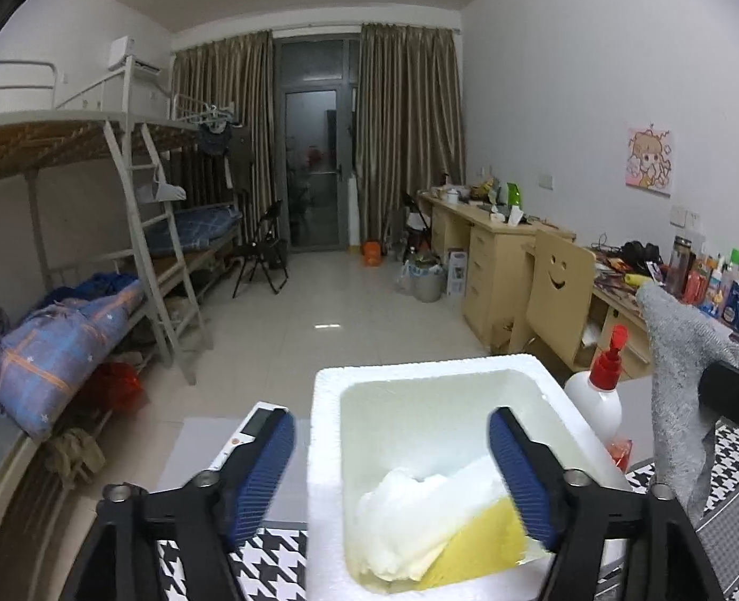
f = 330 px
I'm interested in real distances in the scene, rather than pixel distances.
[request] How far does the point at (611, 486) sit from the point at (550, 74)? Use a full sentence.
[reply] The point at (550, 74) and the point at (611, 486) sit about 2.42 m from each other.
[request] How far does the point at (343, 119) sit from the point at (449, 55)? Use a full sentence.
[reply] The point at (449, 55) and the point at (343, 119) sit about 1.45 m from each other.
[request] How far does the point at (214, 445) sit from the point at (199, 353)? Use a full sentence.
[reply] The point at (199, 353) and the point at (214, 445) sit about 1.77 m from each other.
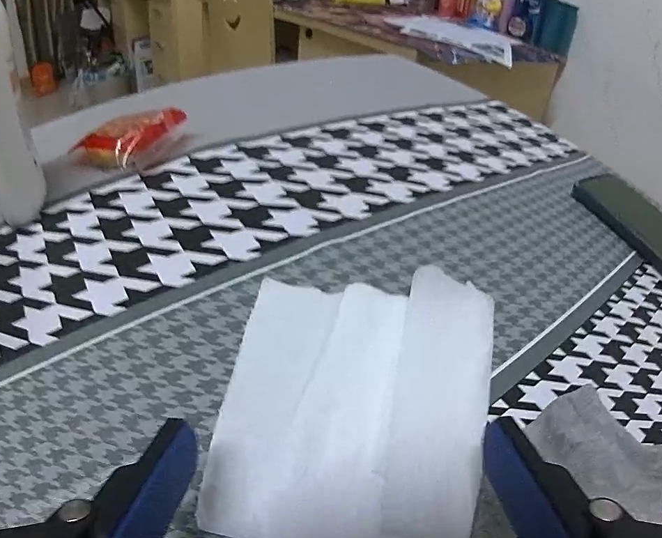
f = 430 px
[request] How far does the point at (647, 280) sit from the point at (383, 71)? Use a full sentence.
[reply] The point at (383, 71) and the point at (647, 280) sit about 0.36 m from each other.
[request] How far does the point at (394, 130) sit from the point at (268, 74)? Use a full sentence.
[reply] The point at (268, 74) and the point at (394, 130) sit about 0.17 m from each other.
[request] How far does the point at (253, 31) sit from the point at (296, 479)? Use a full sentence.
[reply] The point at (296, 479) and the point at (253, 31) sit about 1.02 m from each other.
